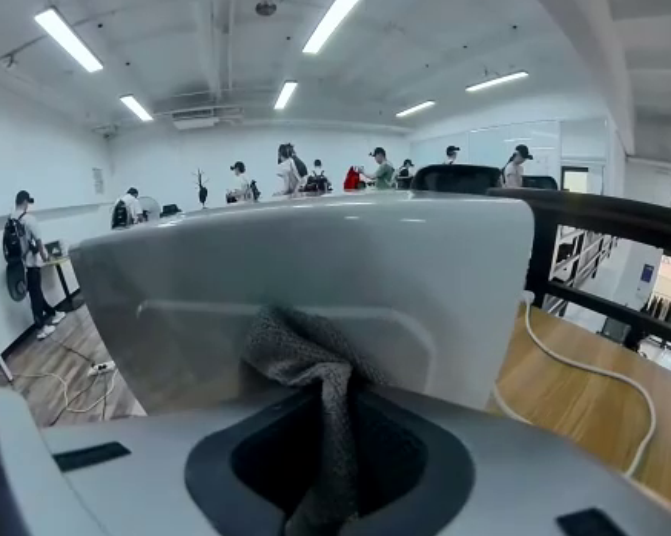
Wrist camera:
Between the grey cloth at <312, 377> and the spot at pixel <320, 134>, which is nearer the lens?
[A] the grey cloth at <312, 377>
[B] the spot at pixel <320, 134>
A
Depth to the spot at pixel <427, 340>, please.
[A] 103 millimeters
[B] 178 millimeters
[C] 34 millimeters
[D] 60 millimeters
A
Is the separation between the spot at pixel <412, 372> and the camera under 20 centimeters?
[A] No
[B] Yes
B
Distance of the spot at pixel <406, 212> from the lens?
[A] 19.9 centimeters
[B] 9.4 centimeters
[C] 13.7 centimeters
B
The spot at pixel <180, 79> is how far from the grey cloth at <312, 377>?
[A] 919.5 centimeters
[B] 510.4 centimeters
B
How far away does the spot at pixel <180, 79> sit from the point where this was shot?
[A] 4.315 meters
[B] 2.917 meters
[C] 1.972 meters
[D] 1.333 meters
B
